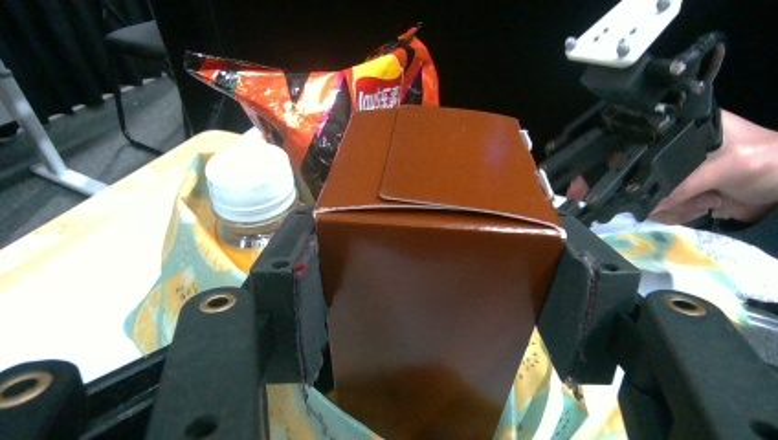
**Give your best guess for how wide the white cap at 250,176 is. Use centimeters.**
2.8 cm.

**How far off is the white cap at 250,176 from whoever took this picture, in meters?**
0.137 m.

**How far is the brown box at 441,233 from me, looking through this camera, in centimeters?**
8.1 cm.

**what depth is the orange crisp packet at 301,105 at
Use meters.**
0.190 m.

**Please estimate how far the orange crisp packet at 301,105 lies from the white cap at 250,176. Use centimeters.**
6.7 cm.

